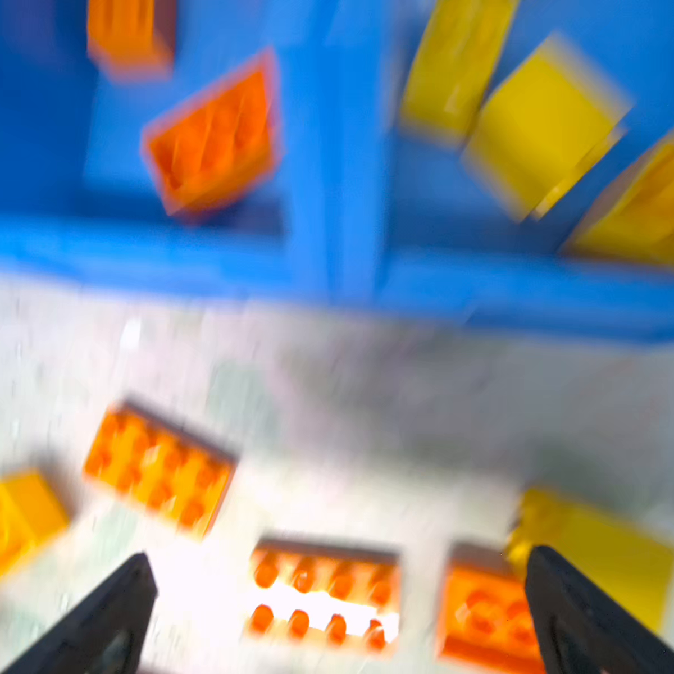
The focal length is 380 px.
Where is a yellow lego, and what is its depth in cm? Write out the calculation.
Pixel: (546, 130)
Endpoints: (499, 87), (585, 173)
Size in the image = √((585 − 499)² + (173 − 87)²) = 122 px
Real size ≈ 4.5 cm
Depth = focal length × real size / size in the image = 380 × 4.5 / 122 = 14.0 cm
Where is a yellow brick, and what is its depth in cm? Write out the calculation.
Pixel: (456, 59)
Endpoints: (418, 49), (490, 76)
Size in the image = √((490 − 418)² + (76 − 49)²) = 77 px
Real size ≈ 3.2 cm
Depth = focal length × real size / size in the image = 380 × 3.2 / 77 = 15.8 cm
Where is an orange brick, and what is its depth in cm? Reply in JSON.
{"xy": [212, 144], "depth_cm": 16.3}
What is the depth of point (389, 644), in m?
0.16
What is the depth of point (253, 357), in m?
0.18
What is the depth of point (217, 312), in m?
0.19
